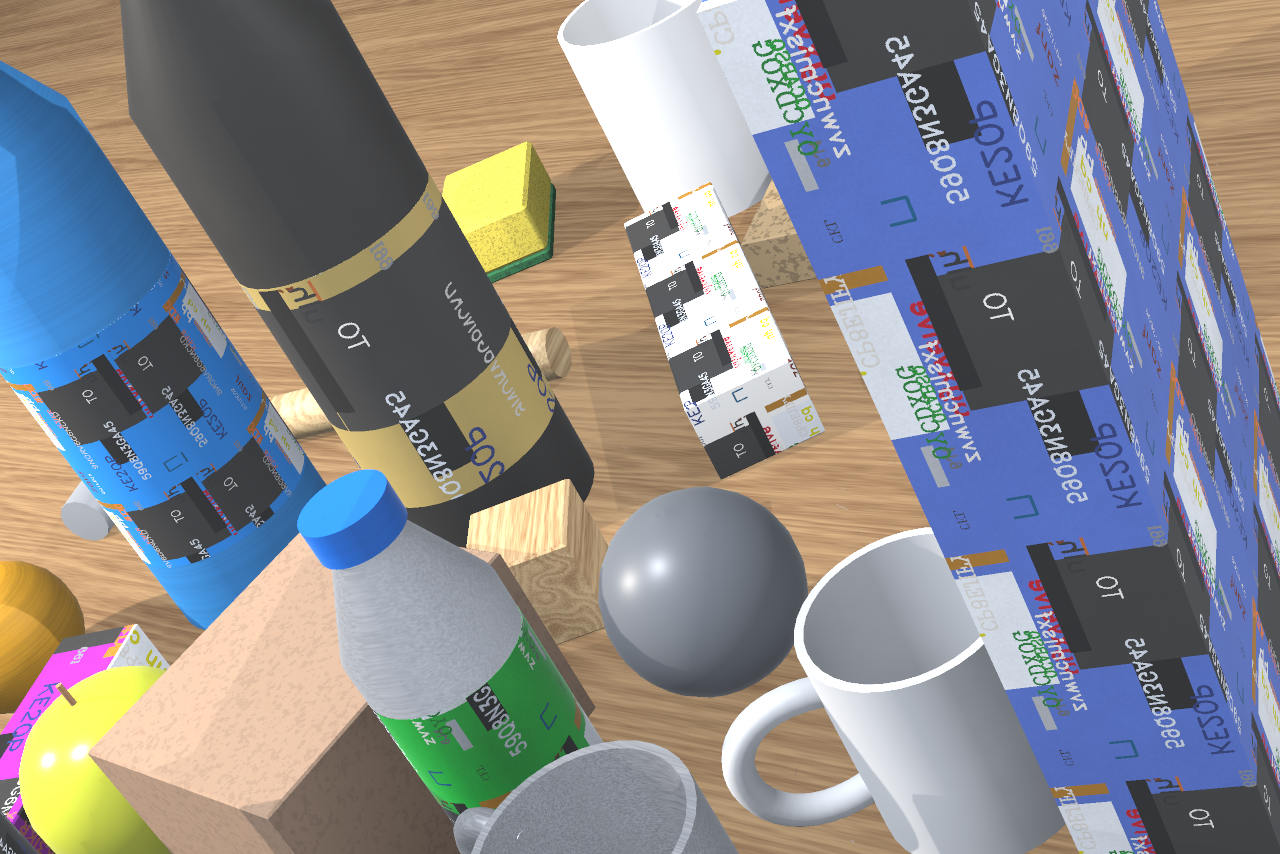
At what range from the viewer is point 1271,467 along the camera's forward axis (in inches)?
22.45

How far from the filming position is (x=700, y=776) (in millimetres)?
624

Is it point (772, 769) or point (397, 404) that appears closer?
point (772, 769)

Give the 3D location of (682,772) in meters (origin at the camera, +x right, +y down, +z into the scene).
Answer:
(0.012, 0.097, 0.514)

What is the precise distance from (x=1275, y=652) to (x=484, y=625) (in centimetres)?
22.8

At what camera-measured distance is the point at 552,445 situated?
775mm

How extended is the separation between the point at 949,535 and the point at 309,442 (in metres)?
0.572

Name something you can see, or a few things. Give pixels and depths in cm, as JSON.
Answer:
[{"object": "box", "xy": [720, 334], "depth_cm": 77.4}, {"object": "block", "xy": [548, 555], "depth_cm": 69.2}]

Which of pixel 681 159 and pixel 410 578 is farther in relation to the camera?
pixel 681 159

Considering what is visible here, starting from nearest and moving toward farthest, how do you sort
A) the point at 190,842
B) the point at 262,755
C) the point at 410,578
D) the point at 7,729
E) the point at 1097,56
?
the point at 1097,56
the point at 410,578
the point at 262,755
the point at 190,842
the point at 7,729

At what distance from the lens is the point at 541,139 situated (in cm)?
114.1

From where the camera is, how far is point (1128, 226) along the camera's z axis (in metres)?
0.441

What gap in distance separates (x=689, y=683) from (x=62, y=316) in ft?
1.015

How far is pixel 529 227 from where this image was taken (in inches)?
38.84

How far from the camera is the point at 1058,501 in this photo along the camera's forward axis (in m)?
0.416

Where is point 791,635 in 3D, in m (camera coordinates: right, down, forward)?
(0.052, 0.071, 0.626)

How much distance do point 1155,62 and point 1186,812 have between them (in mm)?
207

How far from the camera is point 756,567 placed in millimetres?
612
